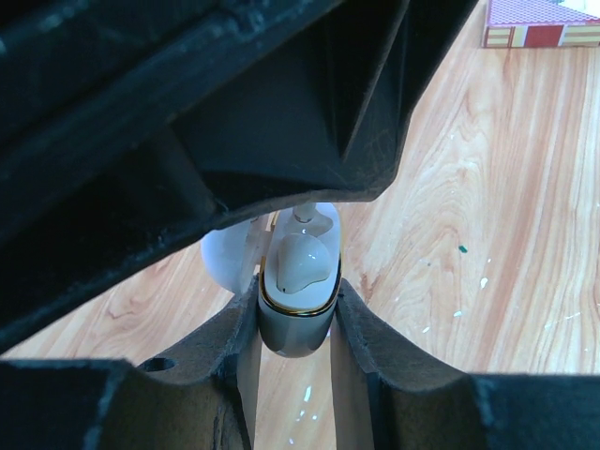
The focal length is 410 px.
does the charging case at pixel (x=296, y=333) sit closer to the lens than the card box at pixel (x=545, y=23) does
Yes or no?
yes
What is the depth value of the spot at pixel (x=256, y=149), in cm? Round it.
Around 6 centimetres.
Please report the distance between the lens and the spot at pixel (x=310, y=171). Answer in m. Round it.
The camera is 0.08 metres from the spot at pixel (x=310, y=171).
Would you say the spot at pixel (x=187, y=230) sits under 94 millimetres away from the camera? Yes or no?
yes
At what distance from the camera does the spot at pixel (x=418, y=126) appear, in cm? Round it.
Maybe 33 centimetres.
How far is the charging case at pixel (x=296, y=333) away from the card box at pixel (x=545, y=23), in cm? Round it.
That's roughly 35 centimetres.
